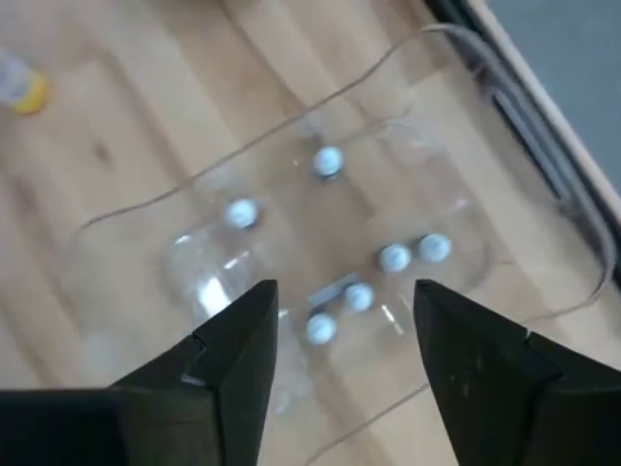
Estimate the distance between the camera and the spot at pixel 476,96. (in inches) Round it. Leave out the unit.
13
As seen in the photo, which lies farther from the camera: the spot at pixel 119,91 or the spot at pixel 250,388?
spot at pixel 119,91
what depth is the spot at pixel 29,188 at
(in inches) Round it. Leave out the unit.
13
From this vantage point, how far off is the spot at pixel 76,221, in inches? Round it. Leave out the unit.
13
Compute the depth of the spot at pixel 131,201 in camera coordinates. (in inches) Round it. Leave out the unit.
13
Is it more than 30 inches from the camera to the spot at pixel 440,233? Answer yes or no.
no
